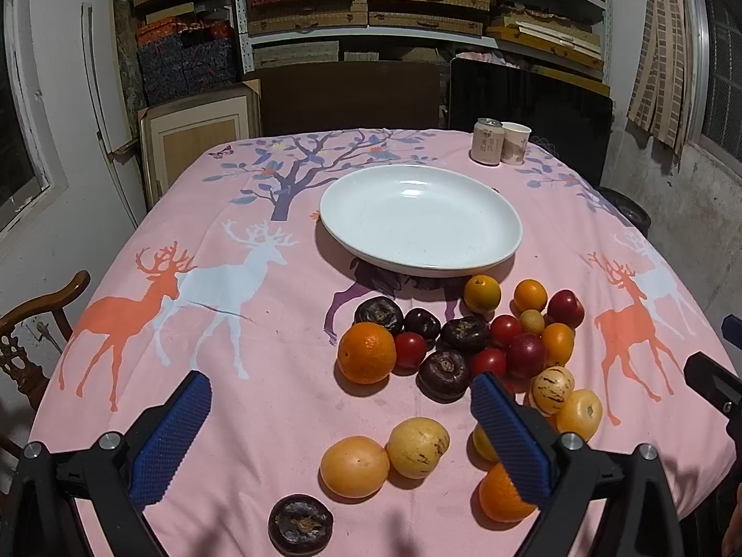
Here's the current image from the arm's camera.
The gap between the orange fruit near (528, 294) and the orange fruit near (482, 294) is 0.022 metres.
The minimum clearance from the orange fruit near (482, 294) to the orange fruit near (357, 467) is 0.162 metres.
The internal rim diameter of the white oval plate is 0.249 metres.
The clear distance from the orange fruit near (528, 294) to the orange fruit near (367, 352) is 0.147 metres.
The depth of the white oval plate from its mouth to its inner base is 0.031 metres.
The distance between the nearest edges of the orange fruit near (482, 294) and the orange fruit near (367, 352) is 0.100 metres.
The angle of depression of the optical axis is 42 deg.
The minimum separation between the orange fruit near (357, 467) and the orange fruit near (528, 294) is 0.196 metres.
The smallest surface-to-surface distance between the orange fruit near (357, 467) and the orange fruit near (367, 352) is 0.049 metres.
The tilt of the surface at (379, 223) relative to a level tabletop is 1 deg.
